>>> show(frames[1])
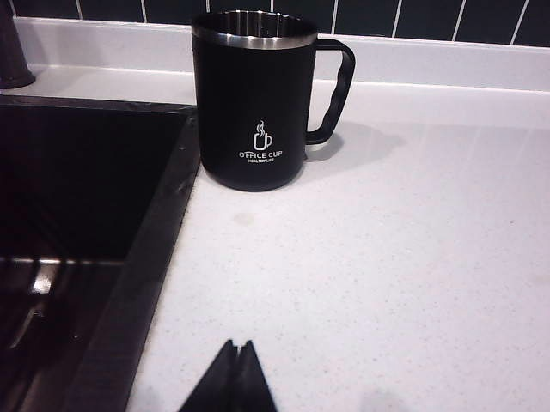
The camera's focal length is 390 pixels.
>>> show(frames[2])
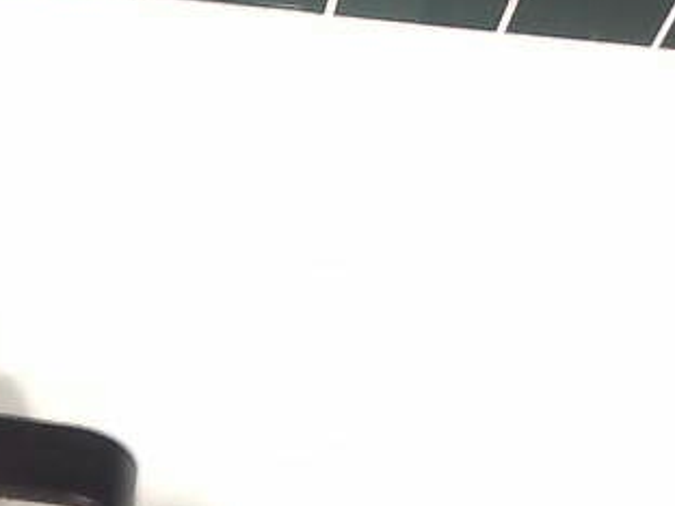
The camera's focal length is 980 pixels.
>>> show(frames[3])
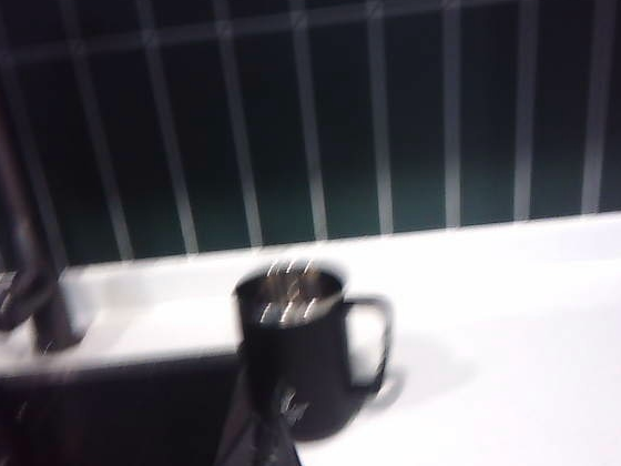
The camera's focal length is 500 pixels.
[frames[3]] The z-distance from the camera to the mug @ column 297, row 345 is 13 inches.
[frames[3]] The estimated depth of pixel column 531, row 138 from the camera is 22 inches.
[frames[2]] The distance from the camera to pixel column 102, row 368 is 13 inches.
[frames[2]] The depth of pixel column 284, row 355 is 14 inches.
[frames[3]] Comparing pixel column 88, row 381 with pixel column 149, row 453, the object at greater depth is pixel column 88, row 381.
